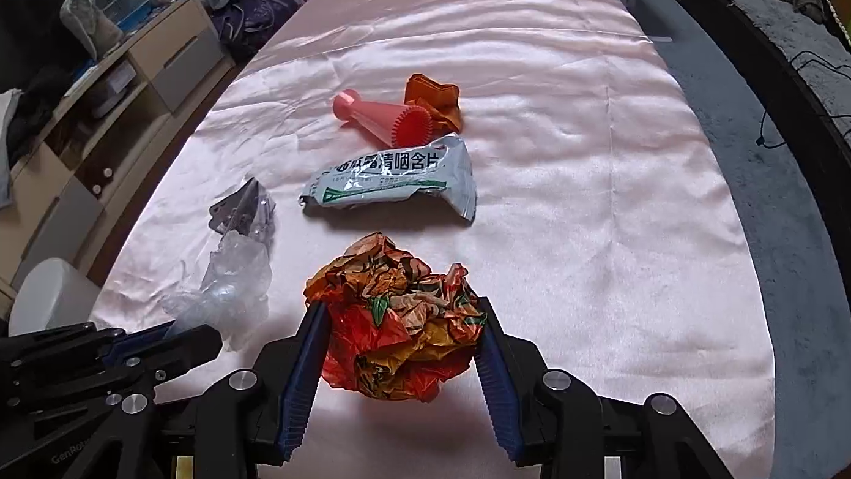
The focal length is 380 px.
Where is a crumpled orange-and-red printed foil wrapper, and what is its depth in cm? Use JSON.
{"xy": [396, 322], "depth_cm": 9.9}
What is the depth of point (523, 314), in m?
0.177
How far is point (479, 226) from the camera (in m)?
0.218
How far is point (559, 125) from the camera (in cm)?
24.9
